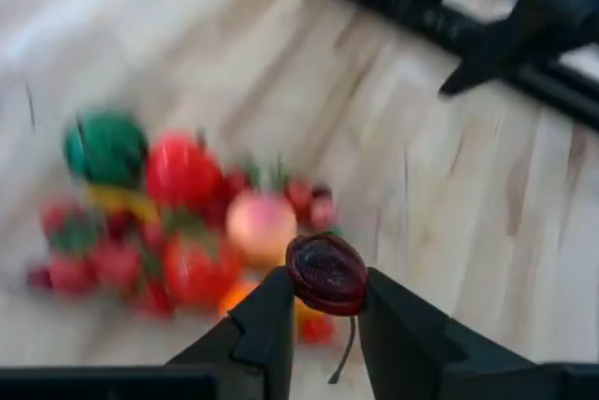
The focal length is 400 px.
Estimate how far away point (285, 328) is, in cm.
7.8
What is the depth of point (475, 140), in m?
0.450
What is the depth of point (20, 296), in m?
0.279
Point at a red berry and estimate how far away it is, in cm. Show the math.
Location: (73, 280)
Opposite edges: (50, 275), (92, 275)
Size in the image = 92 − 50 = 42 px
Physical size ≈ 2.6 cm
Depth = focal length × physical size ÷ size in the image = 400 × 2.6 ÷ 42 = 24.8 cm
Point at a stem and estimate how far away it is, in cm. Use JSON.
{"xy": [346, 354], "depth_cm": 31.1}
